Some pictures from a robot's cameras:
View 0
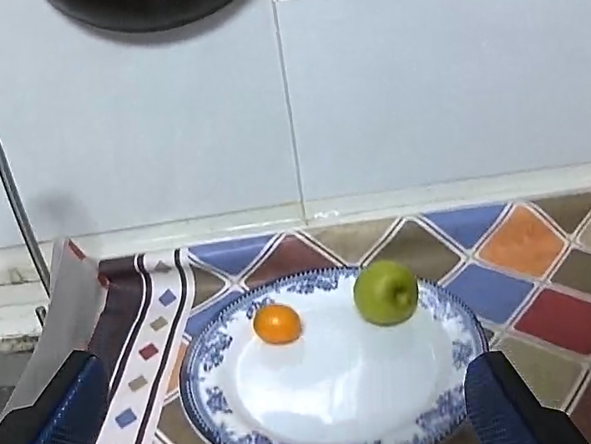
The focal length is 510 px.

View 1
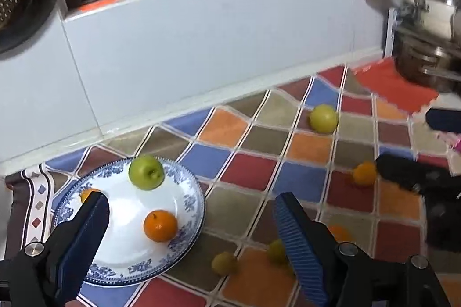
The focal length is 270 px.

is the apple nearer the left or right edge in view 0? Right.
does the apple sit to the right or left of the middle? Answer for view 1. Left.
